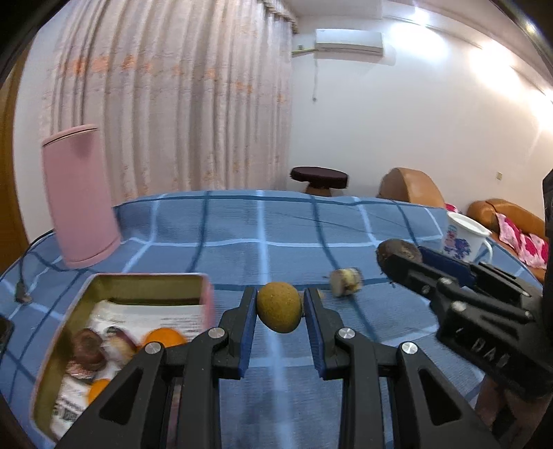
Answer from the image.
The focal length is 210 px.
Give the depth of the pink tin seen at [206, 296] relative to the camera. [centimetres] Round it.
The camera is 17 centimetres from the pink tin seen at [206, 296].

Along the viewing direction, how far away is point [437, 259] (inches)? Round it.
The depth is 5 inches.

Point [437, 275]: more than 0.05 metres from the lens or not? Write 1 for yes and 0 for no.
1

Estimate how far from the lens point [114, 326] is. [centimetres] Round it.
17 centimetres from the camera.

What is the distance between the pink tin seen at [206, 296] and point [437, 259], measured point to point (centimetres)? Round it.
Estimated: 19 centimetres.

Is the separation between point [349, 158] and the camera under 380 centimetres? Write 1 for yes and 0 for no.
1

